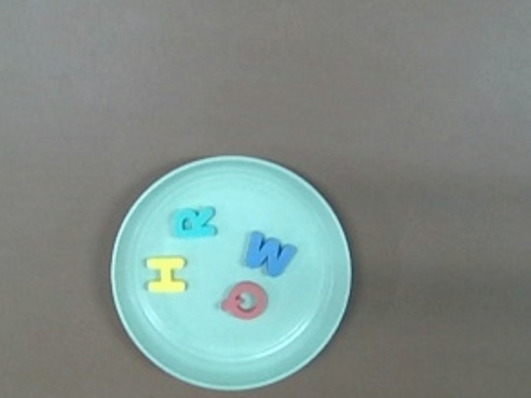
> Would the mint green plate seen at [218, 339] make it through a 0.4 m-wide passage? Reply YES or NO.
YES
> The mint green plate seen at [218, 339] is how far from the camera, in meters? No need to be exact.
It's roughly 0.61 m from the lens.
